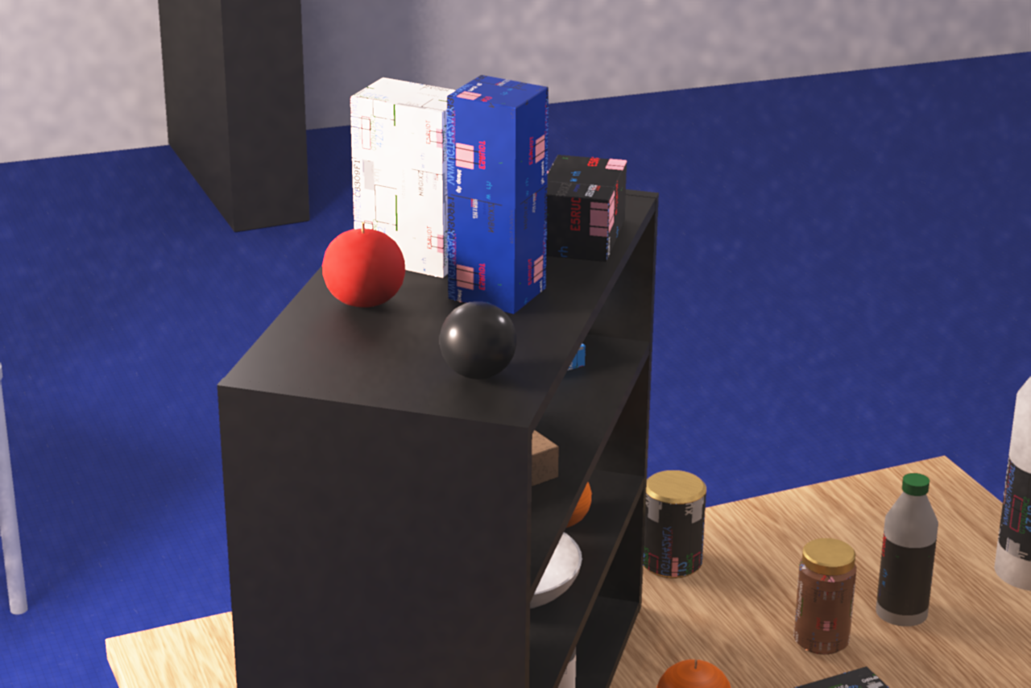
Prompt: Find the real distance, not the image one, between the bottle @ <908, 555> and the box @ <497, 192>.
A. 0.8 meters
B. 1.2 meters
Response: A.

Prompt: In terms of depth, which comes first from the camera: the box @ <497, 192> or the point at <895, 579>?
A. the point at <895, 579>
B. the box @ <497, 192>
Response: B.

Prompt: the depth at the bottle @ <908, 555>?
A. 0.4 meters
B. 2.3 meters
C. 0.7 meters
D. 1.3 meters
Response: B.

Prompt: What distance is the point at <799, 271> from the camera at?
A. 2.3 meters
B. 3.3 meters
C. 1.6 meters
D. 4.7 meters
Response: D.

Prompt: Please identify which of the jar @ <825, 596> and the point at <304, 326> is nearest the camera.
A. the point at <304, 326>
B. the jar @ <825, 596>
Response: A.

Prompt: Quick one: depth of the point at <203, 26>?
A. 4.8 meters
B. 2.3 meters
C. 1.1 meters
D. 0.5 meters
Response: A.

Prompt: How far is the point at <917, 511> away from the point at <661, 491>?
A. 0.2 meters
B. 0.3 meters
Response: B.

